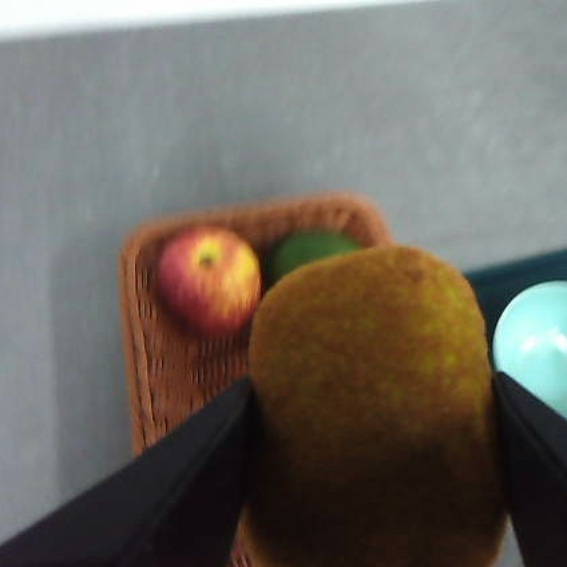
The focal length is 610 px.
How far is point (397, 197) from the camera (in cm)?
56.6
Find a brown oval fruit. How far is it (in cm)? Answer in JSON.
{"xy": [375, 470], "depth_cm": 10.1}
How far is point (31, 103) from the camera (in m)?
0.562
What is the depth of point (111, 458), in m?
0.420
